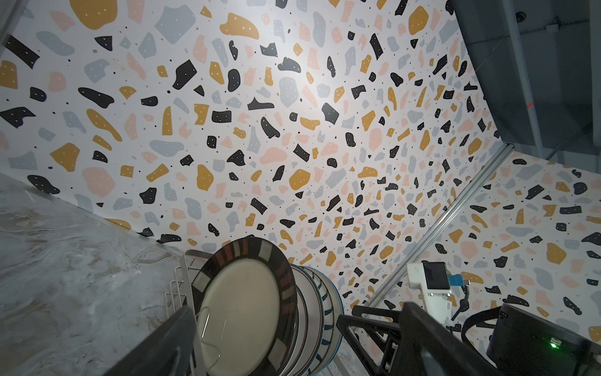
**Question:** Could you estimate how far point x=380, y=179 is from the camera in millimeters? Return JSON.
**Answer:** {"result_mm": 715}

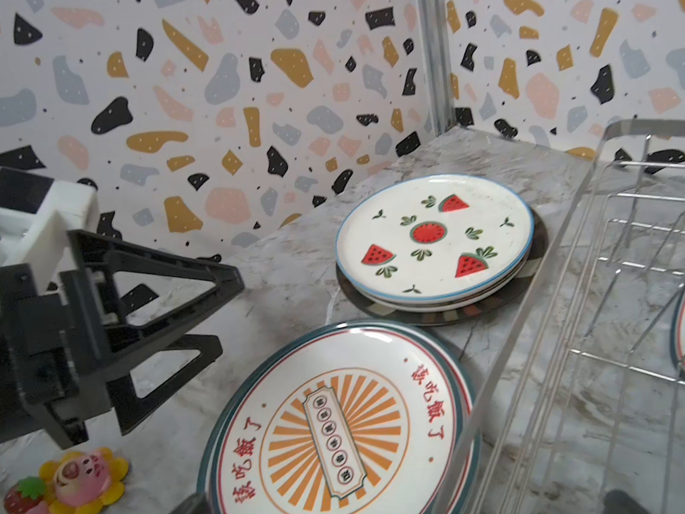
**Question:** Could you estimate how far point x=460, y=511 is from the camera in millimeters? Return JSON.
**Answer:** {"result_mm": 209}

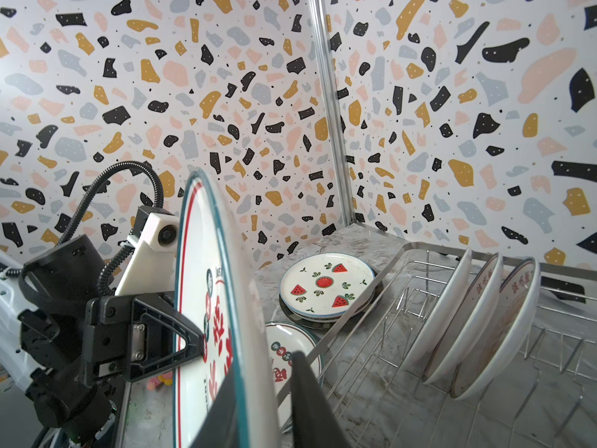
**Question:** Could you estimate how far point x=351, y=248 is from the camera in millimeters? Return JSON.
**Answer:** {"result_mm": 739}

